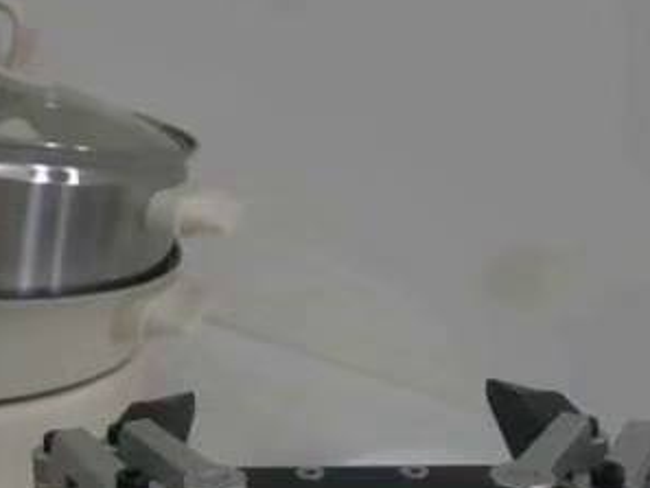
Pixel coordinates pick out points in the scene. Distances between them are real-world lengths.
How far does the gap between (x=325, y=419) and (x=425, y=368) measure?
0.152 meters

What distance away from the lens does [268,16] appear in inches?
28.52

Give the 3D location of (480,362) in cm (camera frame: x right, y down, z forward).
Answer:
(15.4, 11.7, 72.2)

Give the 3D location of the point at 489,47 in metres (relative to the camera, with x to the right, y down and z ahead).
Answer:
(0.151, -0.182, 0.666)

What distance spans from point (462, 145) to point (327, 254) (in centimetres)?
17.3

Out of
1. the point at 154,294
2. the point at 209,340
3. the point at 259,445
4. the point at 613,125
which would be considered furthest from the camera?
the point at 209,340

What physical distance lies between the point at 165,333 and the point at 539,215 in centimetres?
41.8

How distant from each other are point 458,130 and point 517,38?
9.8 cm

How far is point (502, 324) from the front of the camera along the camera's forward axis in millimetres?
712

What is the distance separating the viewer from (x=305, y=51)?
719 millimetres

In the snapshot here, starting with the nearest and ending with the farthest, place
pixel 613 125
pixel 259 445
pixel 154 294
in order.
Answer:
pixel 154 294
pixel 259 445
pixel 613 125

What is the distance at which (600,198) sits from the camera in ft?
2.194

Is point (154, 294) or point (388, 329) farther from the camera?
point (388, 329)

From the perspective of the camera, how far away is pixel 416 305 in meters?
0.724

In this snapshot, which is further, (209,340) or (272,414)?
(209,340)

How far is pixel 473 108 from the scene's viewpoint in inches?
26.74

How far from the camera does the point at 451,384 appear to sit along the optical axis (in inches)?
28.80

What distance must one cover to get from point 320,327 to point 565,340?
0.793 ft

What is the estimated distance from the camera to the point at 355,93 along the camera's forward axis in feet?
2.314

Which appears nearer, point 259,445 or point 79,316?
point 79,316

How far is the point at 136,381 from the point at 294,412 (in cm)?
20.6

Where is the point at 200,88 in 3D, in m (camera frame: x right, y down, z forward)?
(-0.130, -0.162, 0.748)

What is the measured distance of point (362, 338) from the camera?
741 mm
